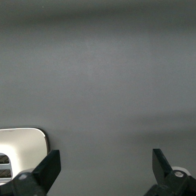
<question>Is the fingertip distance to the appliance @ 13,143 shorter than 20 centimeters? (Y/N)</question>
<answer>N</answer>
